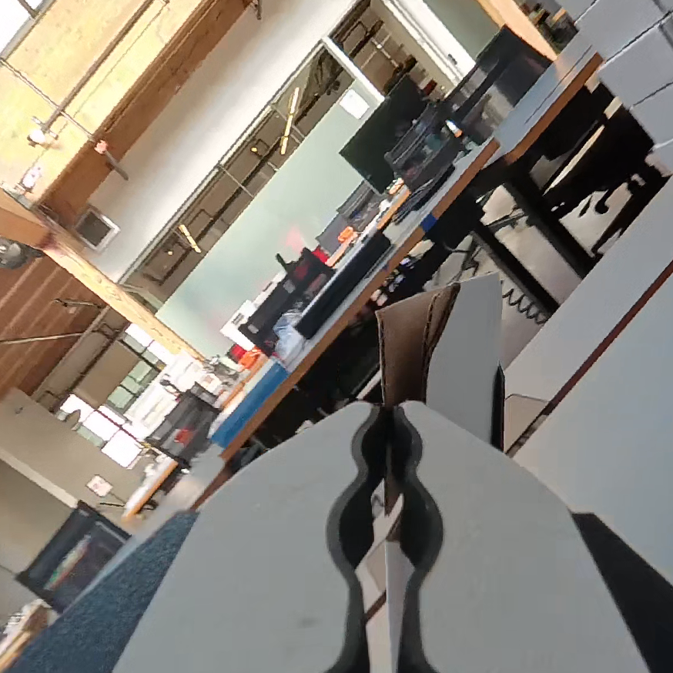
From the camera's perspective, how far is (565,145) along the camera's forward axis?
1.983 meters

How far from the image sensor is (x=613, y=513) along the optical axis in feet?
1.320

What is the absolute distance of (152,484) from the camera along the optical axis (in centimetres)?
407.9

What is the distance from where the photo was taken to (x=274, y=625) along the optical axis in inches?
2.78

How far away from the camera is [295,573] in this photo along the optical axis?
0.079 meters
